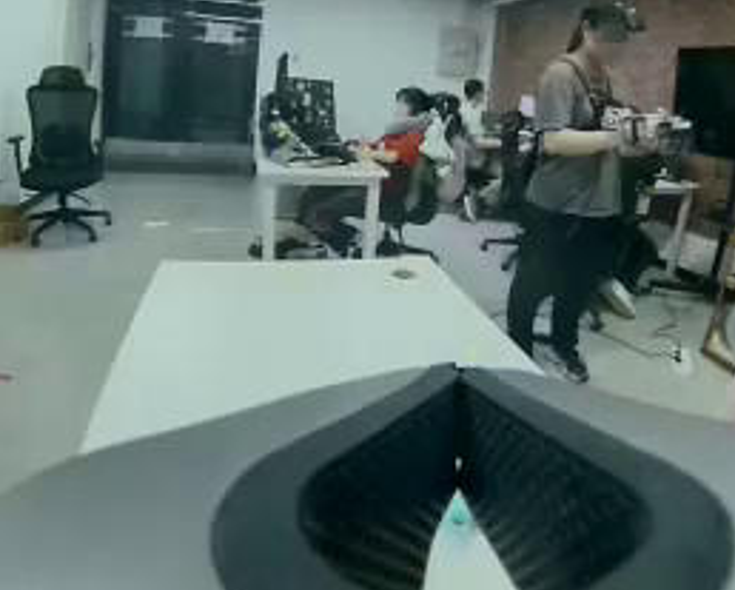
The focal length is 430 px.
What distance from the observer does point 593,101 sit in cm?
133.3

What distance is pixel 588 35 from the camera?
1309 millimetres

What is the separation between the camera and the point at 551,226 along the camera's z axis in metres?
1.62

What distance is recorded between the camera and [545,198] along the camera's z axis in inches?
61.43

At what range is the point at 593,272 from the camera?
171.5 centimetres

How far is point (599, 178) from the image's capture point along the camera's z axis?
1.47 meters

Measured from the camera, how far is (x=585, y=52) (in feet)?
4.40

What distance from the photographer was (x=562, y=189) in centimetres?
150.8
